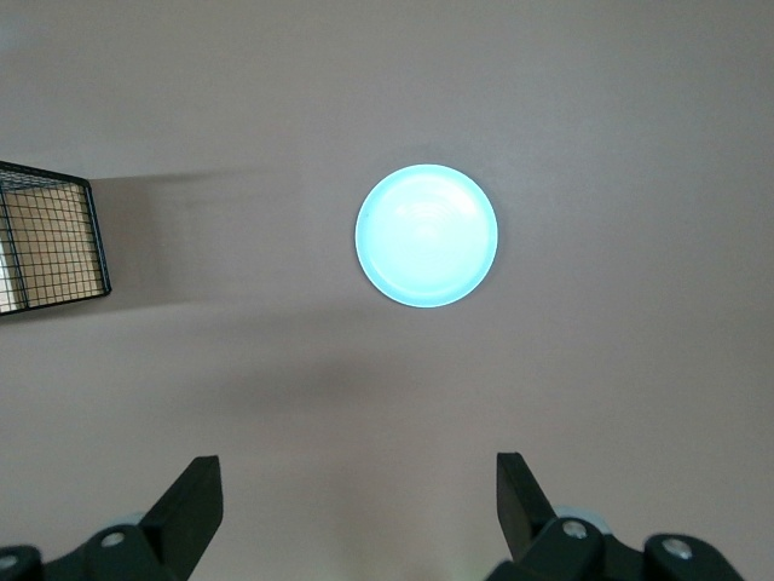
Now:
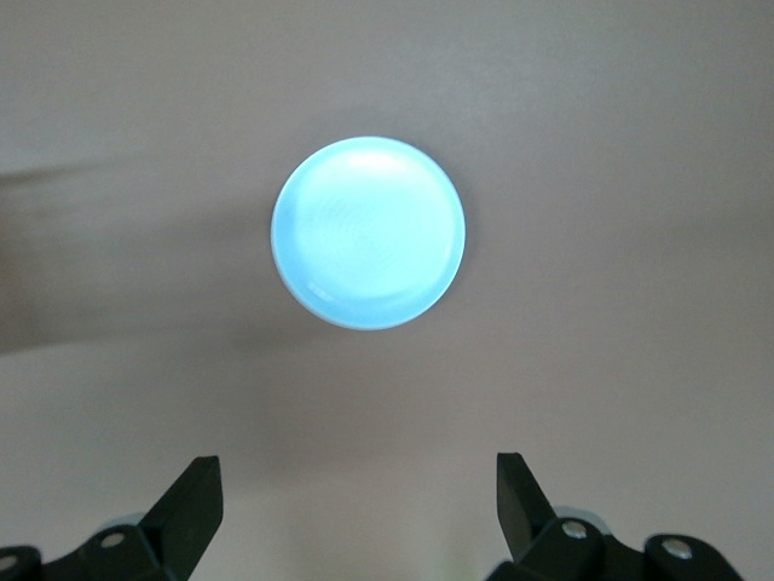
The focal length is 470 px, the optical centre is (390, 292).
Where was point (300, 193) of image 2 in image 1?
[378, 201]
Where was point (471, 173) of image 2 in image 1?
[504, 197]
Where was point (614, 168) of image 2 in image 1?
[611, 201]
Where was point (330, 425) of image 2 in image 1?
[380, 390]
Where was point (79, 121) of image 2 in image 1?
[228, 141]
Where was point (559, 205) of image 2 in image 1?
[569, 225]
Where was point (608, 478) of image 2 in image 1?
[608, 461]
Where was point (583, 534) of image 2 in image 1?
on the gripper
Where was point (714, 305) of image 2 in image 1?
[692, 314]
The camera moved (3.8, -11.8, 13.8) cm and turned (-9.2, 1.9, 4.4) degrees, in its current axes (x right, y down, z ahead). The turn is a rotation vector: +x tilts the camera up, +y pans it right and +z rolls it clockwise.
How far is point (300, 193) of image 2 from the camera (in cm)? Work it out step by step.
Match in image 1: (378, 201)
Lens distortion: small
Corrected for the turn = (378, 201) rotated by (9.2, -1.9, -4.4) degrees = (351, 121)
Parallax in y = 121 - 193 = -72 px
Pixels from centre = 121 - 292 = -171 px
Depth = (focal length * move down - pixels from centre * move ahead) / parallax = (470 * (-11.8) - (-171) * 13.8) / (-72) = (-5546 - (-2359.8)) / (-72) = -3186.2 / (-72) = 44.3 cm
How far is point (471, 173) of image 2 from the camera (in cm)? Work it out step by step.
Match in image 1: (504, 197)
Lens distortion: small
Corrected for the turn = (504, 197) rotated by (9.2, -1.9, -4.4) degrees = (482, 108)
Parallax in y = 108 - 173 = -65 px
Pixels from centre = 108 - 292 = -184 px
Depth = (focal length * move down - pixels from centre * move ahead) / parallax = (470 * (-11.8) - (-184) * 13.8) / (-65) = (-5546 - (-2539.2)) / (-65) = -3006.8 / (-65) = 46.3 cm
